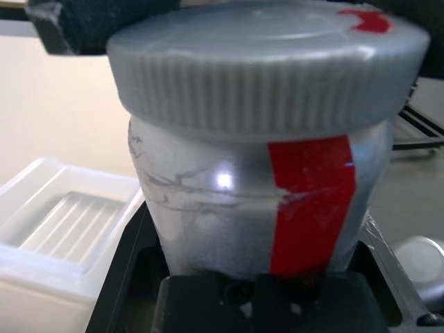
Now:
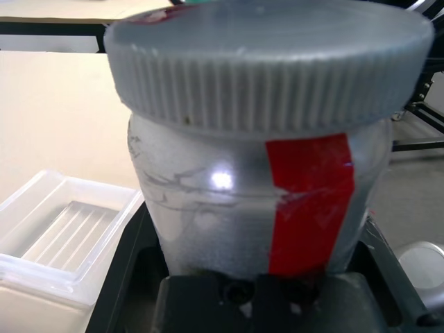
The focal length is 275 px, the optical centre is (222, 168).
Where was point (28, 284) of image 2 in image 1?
[28, 277]
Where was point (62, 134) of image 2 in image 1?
[57, 121]
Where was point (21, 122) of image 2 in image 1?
[11, 107]
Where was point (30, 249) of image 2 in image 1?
[28, 240]
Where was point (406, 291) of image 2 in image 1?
on the gripper
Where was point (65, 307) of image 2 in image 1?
[69, 302]
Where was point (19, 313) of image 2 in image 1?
[19, 308]
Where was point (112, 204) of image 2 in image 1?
[115, 194]
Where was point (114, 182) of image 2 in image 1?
[115, 172]
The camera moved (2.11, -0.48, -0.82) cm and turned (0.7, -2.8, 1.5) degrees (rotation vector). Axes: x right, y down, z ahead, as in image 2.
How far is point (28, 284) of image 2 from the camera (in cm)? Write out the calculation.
In image 1: (28, 277)
Lens distortion: small
With the camera's turn undone = (28, 277) rotated by (-0.7, 2.8, -1.5) degrees = (49, 282)
Disparity in x = 49 - 28 = 21 px
Pixels from centre = 49 - 222 = -173 px
Depth = (focal length * move right - pixels from centre * move ahead) / disparity = (275 * 2.11 - (-173) * (-0.82)) / 21 = (580.25 - 141.86) / 21 = 438.39 / 21 = 20.9 cm
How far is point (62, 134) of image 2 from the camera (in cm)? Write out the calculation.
In image 1: (57, 121)
Lens distortion: small
With the camera's turn undone = (57, 121) rotated by (-0.7, 2.8, -1.5) degrees = (74, 130)
Disparity in x = 74 - 62 = 12 px
Pixels from centre = 74 - 222 = -148 px
Depth = (focal length * move right - pixels from centre * move ahead) / disparity = (275 * 2.11 - (-148) * (-0.82)) / 12 = (580.25 - 121.36) / 12 = 458.89 / 12 = 38.2 cm
